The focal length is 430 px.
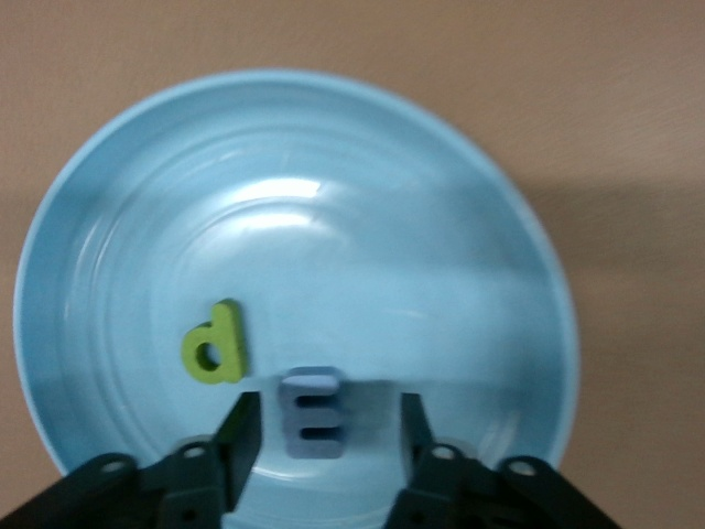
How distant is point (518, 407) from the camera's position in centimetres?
15.3

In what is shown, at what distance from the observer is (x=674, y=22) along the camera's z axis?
0.136 metres

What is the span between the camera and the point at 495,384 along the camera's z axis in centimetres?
15.8

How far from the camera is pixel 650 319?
15.5 cm

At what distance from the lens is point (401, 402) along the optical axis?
0.504ft

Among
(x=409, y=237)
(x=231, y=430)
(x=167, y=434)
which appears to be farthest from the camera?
(x=167, y=434)

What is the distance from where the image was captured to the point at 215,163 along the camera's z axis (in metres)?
0.155

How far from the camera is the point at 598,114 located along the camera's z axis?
14.4cm

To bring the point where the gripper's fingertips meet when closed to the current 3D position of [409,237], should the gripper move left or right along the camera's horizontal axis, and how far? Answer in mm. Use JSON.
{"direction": "right", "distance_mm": 30}

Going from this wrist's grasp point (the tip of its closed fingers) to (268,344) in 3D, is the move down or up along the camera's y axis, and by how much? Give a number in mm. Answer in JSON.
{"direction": "up", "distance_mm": 32}

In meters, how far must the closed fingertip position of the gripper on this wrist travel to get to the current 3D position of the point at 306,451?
0.015

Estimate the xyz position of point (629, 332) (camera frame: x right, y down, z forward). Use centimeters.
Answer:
(10.1, 2.3, 15.6)

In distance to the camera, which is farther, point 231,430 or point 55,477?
point 55,477

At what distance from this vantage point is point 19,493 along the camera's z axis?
20.6 centimetres

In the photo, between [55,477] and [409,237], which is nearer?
[409,237]

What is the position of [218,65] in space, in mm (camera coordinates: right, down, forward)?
(-50, -75, 156)

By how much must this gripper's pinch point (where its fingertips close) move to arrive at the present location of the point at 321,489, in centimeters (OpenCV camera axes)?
(-0.4, 3.1, 1.5)

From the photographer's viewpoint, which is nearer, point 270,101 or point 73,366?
point 270,101

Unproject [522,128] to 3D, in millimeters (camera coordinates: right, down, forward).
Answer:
(58, -49, 148)

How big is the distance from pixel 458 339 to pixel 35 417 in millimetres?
164

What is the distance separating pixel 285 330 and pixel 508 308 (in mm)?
84

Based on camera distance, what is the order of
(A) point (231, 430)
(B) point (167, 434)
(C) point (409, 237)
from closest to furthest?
1. (A) point (231, 430)
2. (C) point (409, 237)
3. (B) point (167, 434)

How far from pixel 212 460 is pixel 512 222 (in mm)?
110

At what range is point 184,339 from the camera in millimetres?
166

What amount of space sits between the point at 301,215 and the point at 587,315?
0.369ft

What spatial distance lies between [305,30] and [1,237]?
0.154 m

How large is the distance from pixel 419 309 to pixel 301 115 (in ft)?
0.264
